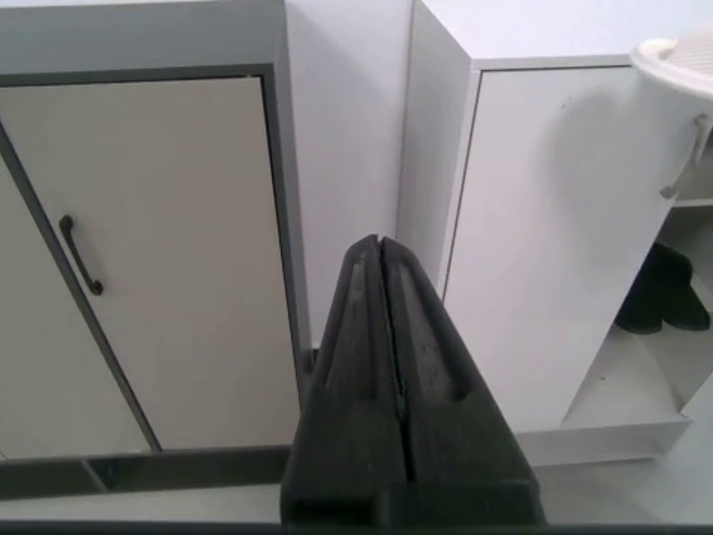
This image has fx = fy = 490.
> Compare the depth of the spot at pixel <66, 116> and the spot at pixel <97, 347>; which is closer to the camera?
spot at pixel <66, 116>
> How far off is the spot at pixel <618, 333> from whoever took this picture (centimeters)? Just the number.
90.6
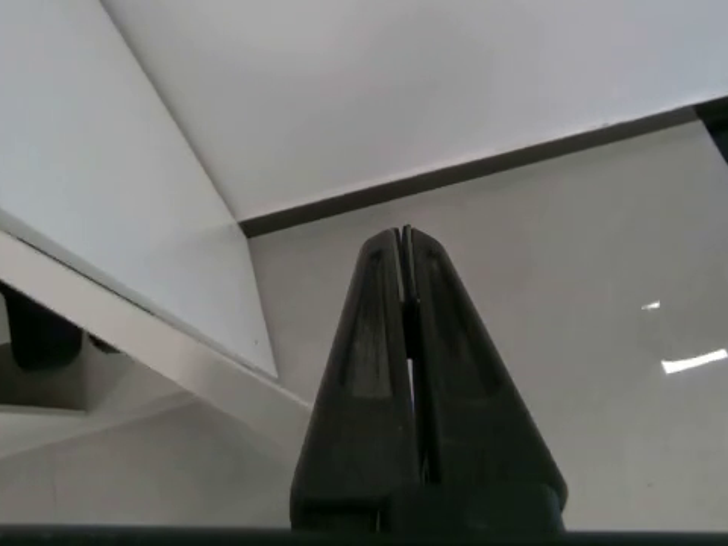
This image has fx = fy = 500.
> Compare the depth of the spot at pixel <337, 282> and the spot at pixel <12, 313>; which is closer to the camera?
spot at pixel <12, 313>
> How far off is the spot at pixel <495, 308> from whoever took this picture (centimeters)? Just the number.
93.6
